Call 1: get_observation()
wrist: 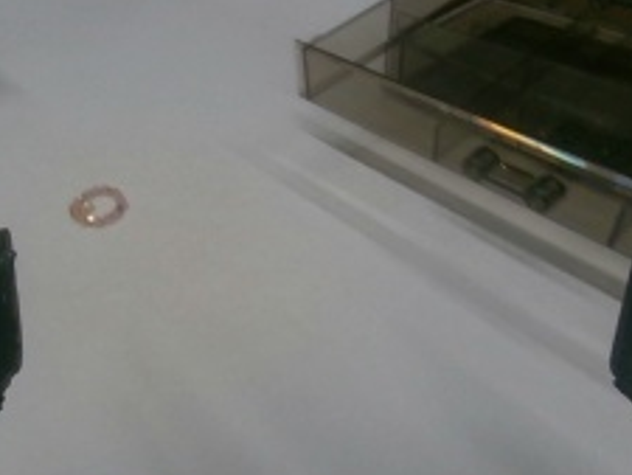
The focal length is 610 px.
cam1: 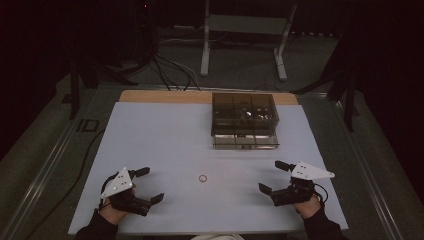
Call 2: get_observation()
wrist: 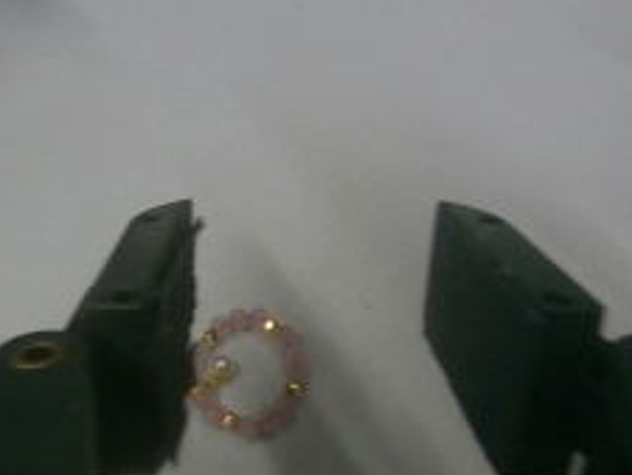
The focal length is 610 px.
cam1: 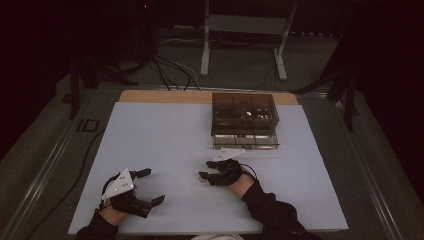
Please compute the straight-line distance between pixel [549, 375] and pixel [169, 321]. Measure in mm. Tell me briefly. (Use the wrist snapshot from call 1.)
About 138 millimetres apart.
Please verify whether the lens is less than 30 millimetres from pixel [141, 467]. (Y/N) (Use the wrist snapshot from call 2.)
N
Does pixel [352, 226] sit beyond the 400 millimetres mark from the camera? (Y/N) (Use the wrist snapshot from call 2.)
N
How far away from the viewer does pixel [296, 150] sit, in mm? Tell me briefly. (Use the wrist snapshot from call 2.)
Pixel [296, 150] sits about 164 millimetres away.
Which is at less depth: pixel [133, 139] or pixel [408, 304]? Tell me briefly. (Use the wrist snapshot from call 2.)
Pixel [408, 304] sits closer.
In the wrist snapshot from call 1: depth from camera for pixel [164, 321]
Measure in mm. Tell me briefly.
Approximately 234 millimetres.
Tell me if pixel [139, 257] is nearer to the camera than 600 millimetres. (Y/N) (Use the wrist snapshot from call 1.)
Y
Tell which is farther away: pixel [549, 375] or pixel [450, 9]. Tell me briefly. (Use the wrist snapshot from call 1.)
The more distant is pixel [450, 9].
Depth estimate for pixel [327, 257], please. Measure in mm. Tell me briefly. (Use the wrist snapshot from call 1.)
About 260 millimetres from the camera.
